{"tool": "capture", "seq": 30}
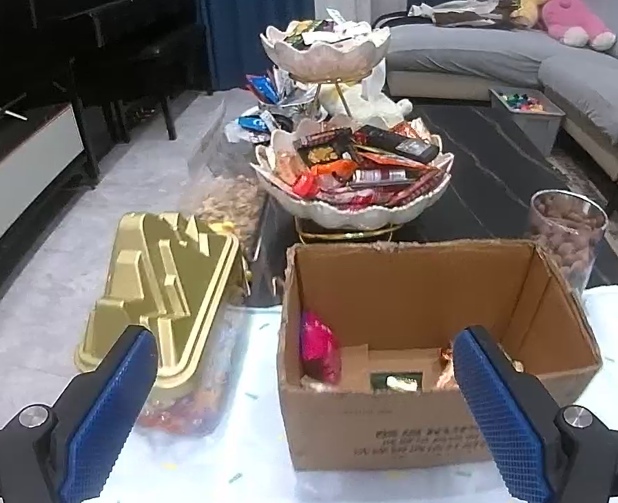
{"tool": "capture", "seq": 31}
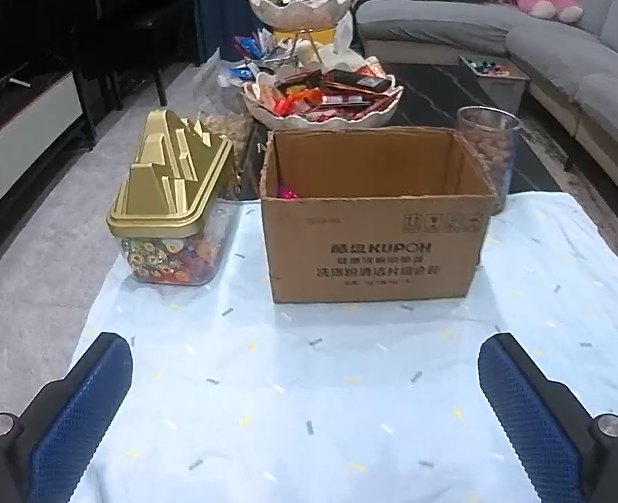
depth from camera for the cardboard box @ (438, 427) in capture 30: 28.4 cm
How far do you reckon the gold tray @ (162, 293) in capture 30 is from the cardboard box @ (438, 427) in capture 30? 24.8 cm
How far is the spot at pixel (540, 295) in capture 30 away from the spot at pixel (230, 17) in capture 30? 251.4 cm
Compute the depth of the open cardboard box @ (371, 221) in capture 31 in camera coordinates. 40.5 cm
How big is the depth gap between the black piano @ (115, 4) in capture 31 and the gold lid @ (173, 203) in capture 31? 103.9 cm
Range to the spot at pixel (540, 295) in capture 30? 34.9 cm
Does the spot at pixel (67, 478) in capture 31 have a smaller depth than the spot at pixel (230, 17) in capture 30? Yes
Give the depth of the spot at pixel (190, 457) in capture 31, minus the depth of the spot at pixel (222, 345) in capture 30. -6.8 cm
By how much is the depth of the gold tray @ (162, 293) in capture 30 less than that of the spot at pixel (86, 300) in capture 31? 70.4 cm
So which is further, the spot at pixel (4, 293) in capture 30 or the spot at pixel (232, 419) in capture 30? The spot at pixel (4, 293) in capture 30
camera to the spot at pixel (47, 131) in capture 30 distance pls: 127.3 cm
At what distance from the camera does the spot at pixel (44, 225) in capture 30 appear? 142.8 cm
